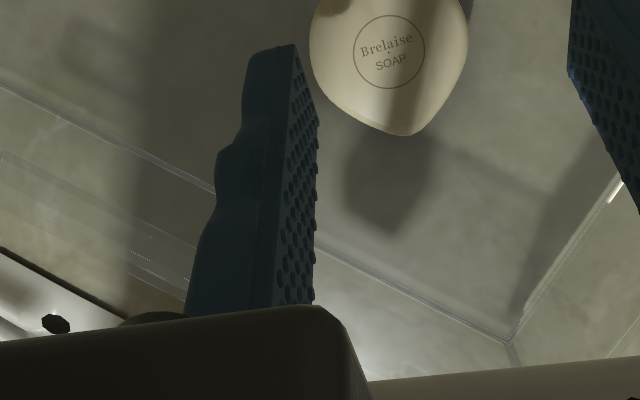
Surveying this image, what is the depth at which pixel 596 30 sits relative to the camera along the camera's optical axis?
4.17 inches

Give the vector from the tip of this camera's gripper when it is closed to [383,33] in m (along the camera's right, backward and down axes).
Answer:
(0.021, -0.028, -0.019)

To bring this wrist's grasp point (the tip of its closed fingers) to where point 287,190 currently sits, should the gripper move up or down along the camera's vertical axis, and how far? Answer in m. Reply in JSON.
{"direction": "down", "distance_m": 0.027}

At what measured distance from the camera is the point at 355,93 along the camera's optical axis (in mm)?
167

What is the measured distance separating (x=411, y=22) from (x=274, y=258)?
0.333 feet

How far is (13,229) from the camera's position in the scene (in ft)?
0.72

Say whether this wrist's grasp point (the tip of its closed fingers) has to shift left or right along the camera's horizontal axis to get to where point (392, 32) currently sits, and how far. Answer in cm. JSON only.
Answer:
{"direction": "right", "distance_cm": 2.3}

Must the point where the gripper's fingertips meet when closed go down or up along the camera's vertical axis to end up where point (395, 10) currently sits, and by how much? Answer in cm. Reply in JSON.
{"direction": "up", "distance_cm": 2.5}

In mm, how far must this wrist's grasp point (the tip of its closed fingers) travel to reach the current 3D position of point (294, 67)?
13

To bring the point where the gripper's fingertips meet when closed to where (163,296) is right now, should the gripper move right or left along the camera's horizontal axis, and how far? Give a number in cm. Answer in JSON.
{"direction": "left", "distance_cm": 5.9}

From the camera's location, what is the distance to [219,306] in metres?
0.08

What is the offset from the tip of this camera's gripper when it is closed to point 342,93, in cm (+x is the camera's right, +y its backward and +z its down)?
(0.9, -3.4, -0.3)

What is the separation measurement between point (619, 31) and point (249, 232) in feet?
0.24

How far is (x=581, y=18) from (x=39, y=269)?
8.19 inches

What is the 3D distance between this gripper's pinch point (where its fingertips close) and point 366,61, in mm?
36

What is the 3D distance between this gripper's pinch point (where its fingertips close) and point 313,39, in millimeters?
36

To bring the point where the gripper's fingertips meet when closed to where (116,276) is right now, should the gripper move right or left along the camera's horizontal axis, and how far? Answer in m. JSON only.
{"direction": "left", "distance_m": 0.077}

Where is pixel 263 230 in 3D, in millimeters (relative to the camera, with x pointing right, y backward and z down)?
(-9, -88, 5)

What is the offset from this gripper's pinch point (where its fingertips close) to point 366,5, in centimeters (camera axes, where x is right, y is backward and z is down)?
(1.6, -2.6, -2.7)

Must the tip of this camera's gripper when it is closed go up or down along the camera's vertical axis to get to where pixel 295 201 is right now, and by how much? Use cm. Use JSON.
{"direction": "down", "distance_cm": 2.9}
